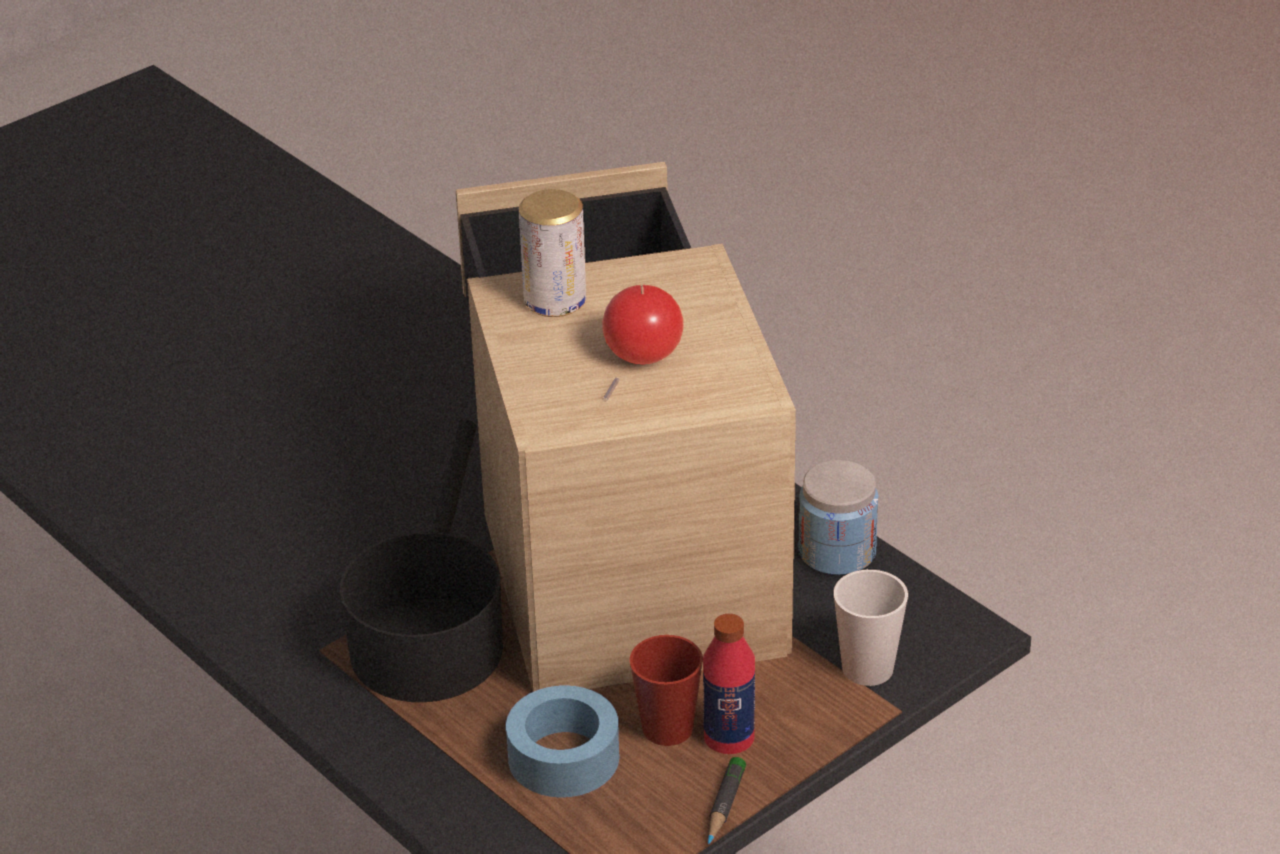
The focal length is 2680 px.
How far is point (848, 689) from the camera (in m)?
2.823
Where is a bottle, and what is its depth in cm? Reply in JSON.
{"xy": [729, 688], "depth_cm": 269.3}
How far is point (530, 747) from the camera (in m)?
2.695
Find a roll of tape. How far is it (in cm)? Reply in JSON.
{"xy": [569, 763], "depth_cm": 267.7}
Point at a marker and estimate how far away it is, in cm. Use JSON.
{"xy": [726, 795], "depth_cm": 267.8}
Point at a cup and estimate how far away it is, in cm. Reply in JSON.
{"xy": [666, 687], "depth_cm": 269.7}
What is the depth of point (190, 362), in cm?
332.4
